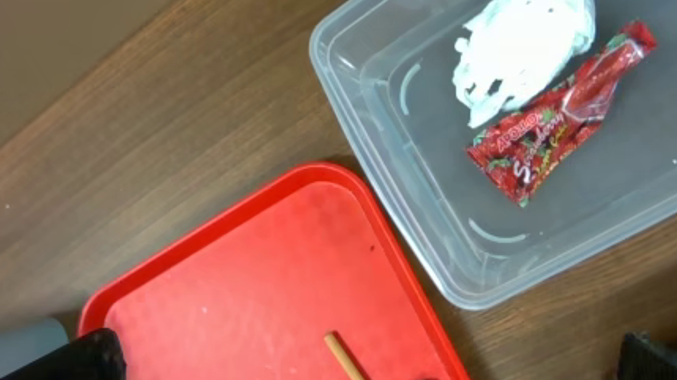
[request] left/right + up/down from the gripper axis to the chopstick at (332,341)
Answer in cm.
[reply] left by 2.8 / down by 20.5
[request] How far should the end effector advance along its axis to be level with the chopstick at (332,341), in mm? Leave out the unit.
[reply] 223
